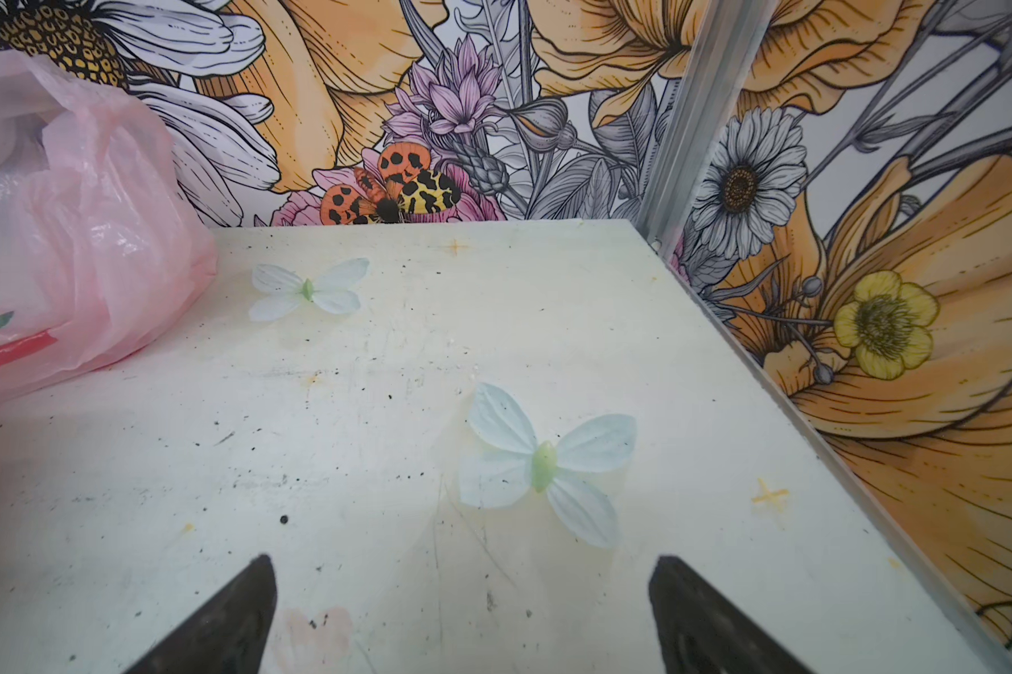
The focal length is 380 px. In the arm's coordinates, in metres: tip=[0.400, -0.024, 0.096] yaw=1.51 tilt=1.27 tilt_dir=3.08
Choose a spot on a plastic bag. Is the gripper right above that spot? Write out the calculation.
Plastic bag: at (74, 257)
Spot straight below the gripper: (458, 663)
Offset right in the image ≈ -0.218 m
Offset up in the image ≈ 0.165 m
Image right, in the arm's axes = (cos(yaw), sin(yaw)) = (cos(1.51), sin(1.51)) = (0.061, 0.998)
Image up, in the arm's axes = (-sin(yaw), cos(yaw)) = (-0.998, 0.061)
Move = offset right * image right + offset up * image up = -0.218 * (0.061, 0.998) + 0.165 * (-0.998, 0.061) = (-0.178, -0.207) m
New position = tip + move = (0.400, -0.024) + (-0.178, -0.207) = (0.222, -0.231) m
Distance to move = sqrt((-0.178)^2 + (-0.207)^2) = 0.273 m
Lined up (within 0.02 m)? 0.273 >= 0.02, so no
